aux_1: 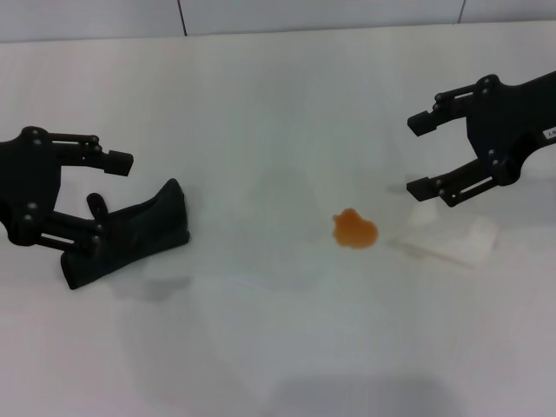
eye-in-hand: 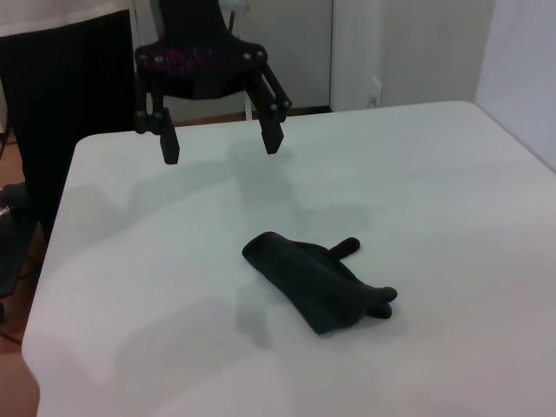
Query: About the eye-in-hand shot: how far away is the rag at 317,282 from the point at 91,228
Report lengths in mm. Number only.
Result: 263
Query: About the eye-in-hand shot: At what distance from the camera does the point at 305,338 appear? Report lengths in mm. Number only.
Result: 446
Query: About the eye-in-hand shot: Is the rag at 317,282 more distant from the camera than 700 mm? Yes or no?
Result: No
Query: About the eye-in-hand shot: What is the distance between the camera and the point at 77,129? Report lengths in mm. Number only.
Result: 1137
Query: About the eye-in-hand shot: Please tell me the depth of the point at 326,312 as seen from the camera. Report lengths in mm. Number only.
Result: 444
